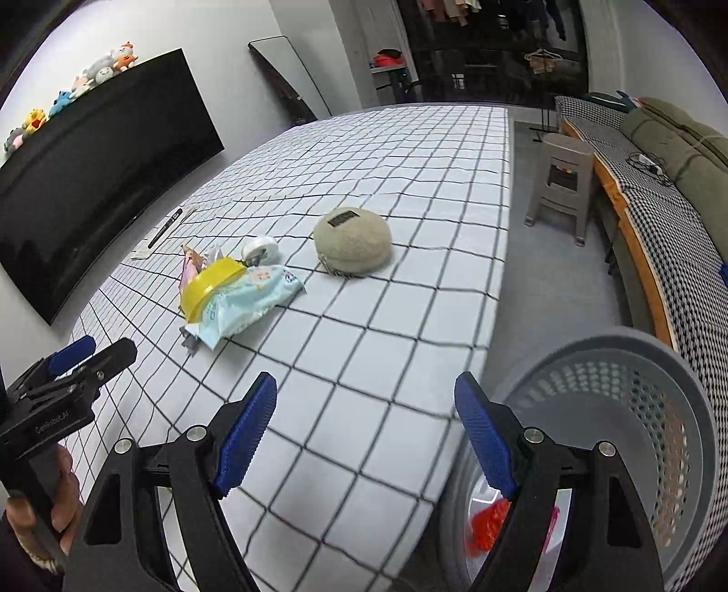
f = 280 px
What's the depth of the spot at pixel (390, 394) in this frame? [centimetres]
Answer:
16.5 centimetres
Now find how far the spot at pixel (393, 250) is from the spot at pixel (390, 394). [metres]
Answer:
0.138 metres
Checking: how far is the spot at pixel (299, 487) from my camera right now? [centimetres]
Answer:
13.7 centimetres
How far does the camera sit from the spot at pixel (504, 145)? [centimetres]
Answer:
38.0 centimetres
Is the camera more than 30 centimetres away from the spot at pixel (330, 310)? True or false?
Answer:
False
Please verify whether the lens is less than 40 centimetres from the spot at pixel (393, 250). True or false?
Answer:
True
